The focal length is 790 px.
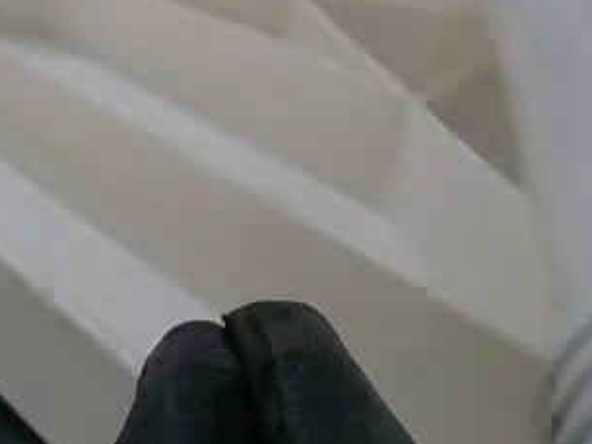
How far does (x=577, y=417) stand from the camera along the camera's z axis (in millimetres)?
108

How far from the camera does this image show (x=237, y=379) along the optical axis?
3.02 inches

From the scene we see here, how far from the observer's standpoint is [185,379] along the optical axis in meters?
0.07

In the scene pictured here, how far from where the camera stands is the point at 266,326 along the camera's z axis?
0.08m

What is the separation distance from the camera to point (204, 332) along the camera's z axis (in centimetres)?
8.5

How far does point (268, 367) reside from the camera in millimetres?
77

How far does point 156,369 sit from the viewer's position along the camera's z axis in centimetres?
7.9
